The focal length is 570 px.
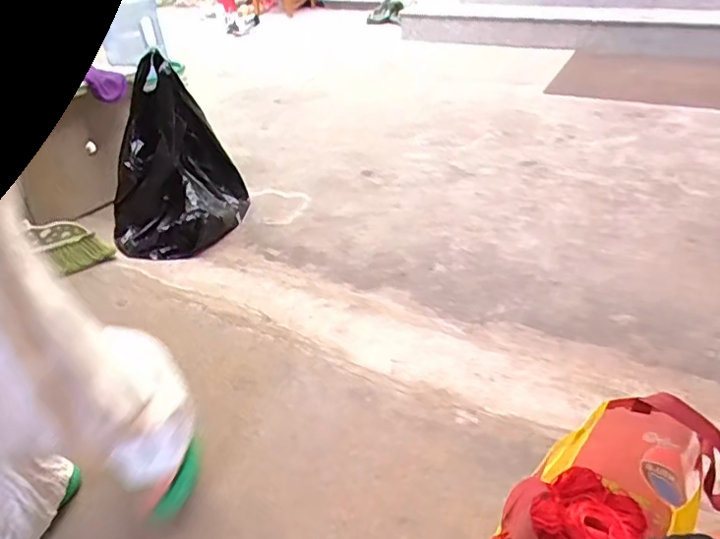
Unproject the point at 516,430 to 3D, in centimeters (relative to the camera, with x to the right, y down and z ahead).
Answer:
(29.5, 30.3, 106.6)

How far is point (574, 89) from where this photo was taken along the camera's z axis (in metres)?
2.286

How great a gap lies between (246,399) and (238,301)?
0.373 m

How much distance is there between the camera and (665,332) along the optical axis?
1.230m

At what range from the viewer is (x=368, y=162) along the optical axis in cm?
208.9

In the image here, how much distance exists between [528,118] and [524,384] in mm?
1223

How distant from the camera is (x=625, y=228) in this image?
1.558 meters

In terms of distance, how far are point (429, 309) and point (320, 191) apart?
2.539 ft

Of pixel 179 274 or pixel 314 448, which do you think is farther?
pixel 179 274

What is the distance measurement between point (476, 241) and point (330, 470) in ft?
2.760

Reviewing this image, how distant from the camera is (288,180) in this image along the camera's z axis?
2.097 metres

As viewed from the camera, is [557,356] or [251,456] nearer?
[251,456]

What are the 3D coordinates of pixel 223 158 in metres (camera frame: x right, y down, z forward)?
(-0.450, -0.366, 1.873)

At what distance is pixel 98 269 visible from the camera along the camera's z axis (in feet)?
5.298

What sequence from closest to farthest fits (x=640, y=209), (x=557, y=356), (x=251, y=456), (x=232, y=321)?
(x=251, y=456), (x=557, y=356), (x=232, y=321), (x=640, y=209)

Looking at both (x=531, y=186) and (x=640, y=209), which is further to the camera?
(x=531, y=186)

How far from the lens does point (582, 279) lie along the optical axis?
4.647ft

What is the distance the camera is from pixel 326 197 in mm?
1963

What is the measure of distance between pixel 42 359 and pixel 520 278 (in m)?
1.165

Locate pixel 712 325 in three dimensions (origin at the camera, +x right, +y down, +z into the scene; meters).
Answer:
(0.767, 0.121, 1.233)

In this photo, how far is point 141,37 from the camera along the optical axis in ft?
6.916

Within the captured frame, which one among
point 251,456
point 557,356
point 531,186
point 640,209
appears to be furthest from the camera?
point 531,186

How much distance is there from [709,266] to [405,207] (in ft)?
2.830
